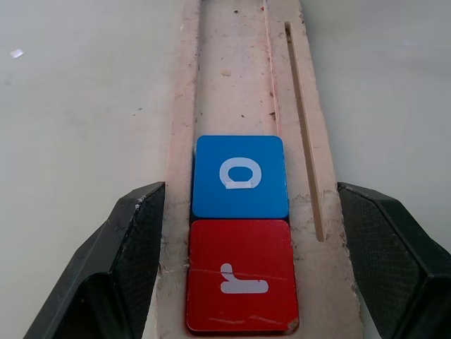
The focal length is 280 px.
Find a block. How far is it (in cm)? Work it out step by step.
Location: (240, 181)
Endpoints: (194, 177), (285, 177)
Apparent size = 285 - 194 = 91 px
Actual size ≈ 3.1 cm
Distance from the camera = focal length * actual size / apparent size = 280 * 3.1 / 91 = 9.5 cm
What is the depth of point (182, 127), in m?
0.11
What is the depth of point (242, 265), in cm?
8.1
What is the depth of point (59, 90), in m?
0.12
